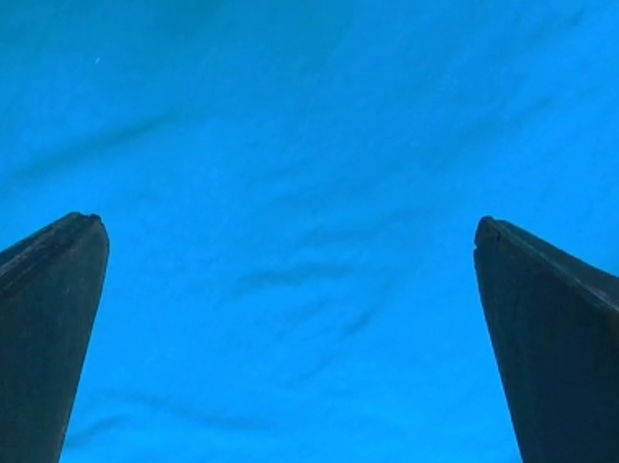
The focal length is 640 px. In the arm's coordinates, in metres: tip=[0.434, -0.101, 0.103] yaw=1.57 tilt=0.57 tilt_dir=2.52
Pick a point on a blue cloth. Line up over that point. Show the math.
Blue cloth: at (322, 10)
Where the gripper would land: (204, 107)
Error right in the picture ≈ 0.043 m
Error up in the picture ≈ 0.031 m
Picture right, in the arm's axes = (cos(yaw), sin(yaw)) = (cos(1.57), sin(1.57)) = (0.001, 1.000)
Picture up, in the arm's axes = (-sin(yaw), cos(yaw)) = (-1.000, 0.001)
Move = error right × picture right + error up × picture up = 0.043 × (0.001, 1.000) + 0.031 × (-1.000, 0.001) = (-0.031, 0.043) m
New position = tip + move = (0.434, -0.101) + (-0.031, 0.043) = (0.403, -0.058) m
Distance to move = √((-0.031)² + 0.043²) = 0.053 m
Lined up to begin with (within 0.02 m)? 0.053 ≥ 0.02, so no
